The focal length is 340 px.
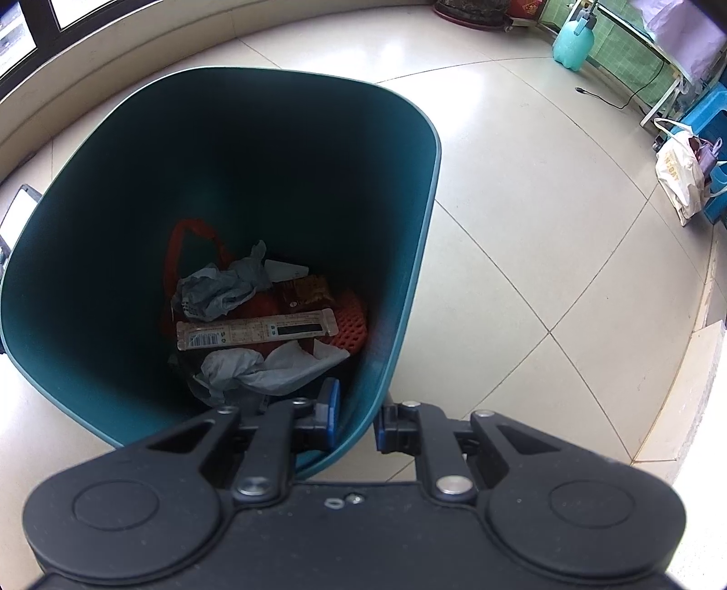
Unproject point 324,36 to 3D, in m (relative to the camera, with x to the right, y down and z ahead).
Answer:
(-0.131, -0.832, 0.765)

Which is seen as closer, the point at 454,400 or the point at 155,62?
the point at 454,400

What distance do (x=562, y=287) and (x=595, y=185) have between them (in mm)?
366

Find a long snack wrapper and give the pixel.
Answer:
[256, 333]

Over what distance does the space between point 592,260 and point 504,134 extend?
350 mm

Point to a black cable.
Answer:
(580,90)

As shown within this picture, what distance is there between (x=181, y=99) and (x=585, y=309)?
0.642 meters

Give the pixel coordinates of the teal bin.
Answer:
(411, 253)

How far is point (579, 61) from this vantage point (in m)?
0.893

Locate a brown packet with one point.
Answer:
(306, 290)

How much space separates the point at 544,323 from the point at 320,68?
77.4 cm

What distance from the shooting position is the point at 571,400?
1.516 feet

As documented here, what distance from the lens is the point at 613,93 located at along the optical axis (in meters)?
0.947

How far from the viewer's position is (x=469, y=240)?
540 millimetres

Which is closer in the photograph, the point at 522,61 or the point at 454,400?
the point at 454,400

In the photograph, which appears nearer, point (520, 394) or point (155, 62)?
point (520, 394)

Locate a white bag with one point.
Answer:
[679, 174]

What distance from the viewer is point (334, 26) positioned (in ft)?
2.630

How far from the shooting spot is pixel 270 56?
700 mm

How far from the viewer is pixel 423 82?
0.704 metres

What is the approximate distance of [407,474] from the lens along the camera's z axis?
1.253 ft

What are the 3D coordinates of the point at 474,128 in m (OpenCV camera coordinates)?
(0.239, -0.413, 0.654)

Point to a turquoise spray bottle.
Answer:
[573,41]
